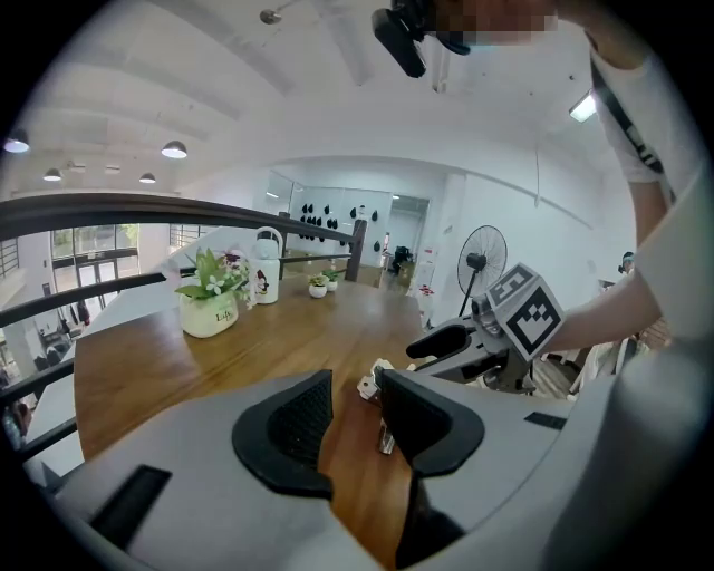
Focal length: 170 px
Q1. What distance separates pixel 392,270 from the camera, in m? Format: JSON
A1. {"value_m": 4.70}

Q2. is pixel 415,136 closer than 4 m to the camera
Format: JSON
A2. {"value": true}

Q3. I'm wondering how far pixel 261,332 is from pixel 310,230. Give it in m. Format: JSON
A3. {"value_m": 0.91}

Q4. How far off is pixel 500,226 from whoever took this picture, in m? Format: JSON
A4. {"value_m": 1.72}

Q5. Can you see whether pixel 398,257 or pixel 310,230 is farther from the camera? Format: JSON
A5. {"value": "pixel 398,257"}

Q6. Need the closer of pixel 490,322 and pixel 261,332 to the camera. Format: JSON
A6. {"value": "pixel 490,322"}

